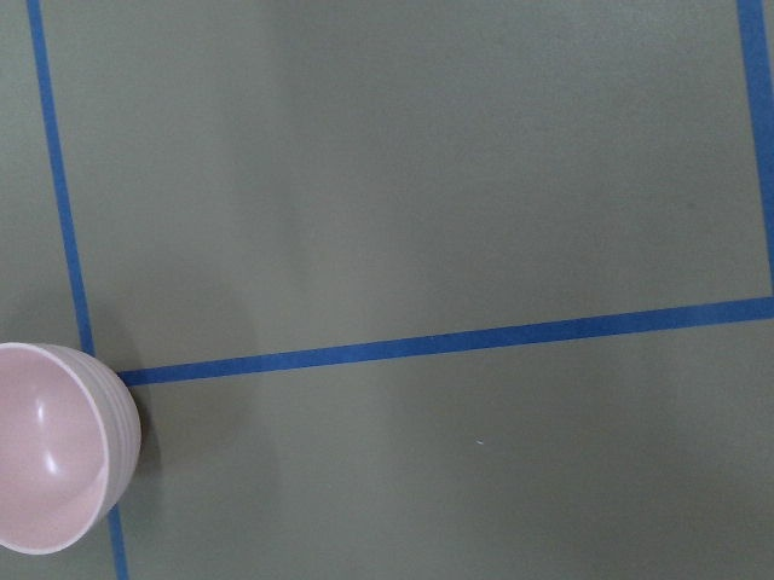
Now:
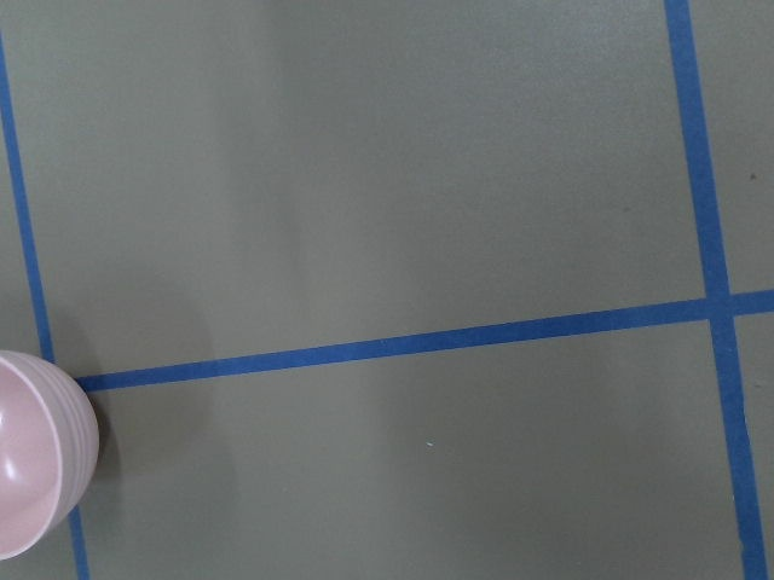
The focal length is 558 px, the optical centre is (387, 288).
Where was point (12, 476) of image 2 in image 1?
[53, 471]
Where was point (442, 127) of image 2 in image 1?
[496, 119]
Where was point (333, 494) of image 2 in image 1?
[378, 493]
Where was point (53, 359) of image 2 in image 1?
[94, 353]
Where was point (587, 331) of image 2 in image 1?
[646, 330]
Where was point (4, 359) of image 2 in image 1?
[48, 352]
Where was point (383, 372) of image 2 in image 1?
[432, 370]
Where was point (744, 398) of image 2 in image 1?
out of view
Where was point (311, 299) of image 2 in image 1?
[358, 294]
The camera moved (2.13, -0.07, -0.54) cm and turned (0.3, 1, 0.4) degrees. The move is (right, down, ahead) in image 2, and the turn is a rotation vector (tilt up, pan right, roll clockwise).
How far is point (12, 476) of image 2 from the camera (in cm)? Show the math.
In image 1: (53, 471)
Lens distortion: small
With the camera's turn undone = (53, 471) rotated by (-0.3, -1, -0.4) degrees = (40, 479)
Disparity in x = 40 - 12 = 28 px
Pixels from centre = 40 - 387 = -347 px
Depth = (focal length * move right - pixels from centre * move ahead) / disparity = (558 * 2.13 - (-347) * (-0.54)) / 28 = (1188.54 - 187.38) / 28 = 1001.16 / 28 = 35.8 cm
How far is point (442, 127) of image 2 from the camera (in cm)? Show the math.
In image 1: (496, 119)
Lens distortion: small
With the camera's turn undone = (496, 119) rotated by (-0.3, -1, -0.4) degrees = (485, 122)
Disparity in x = 485 - 442 = 43 px
Pixels from centre = 485 - 387 = 98 px
Depth = (focal length * move right - pixels from centre * move ahead) / disparity = (558 * 2.13 - 98 * (-0.54)) / 43 = (1188.54 - (-52.92)) / 43 = 1241.46 / 43 = 28.9 cm
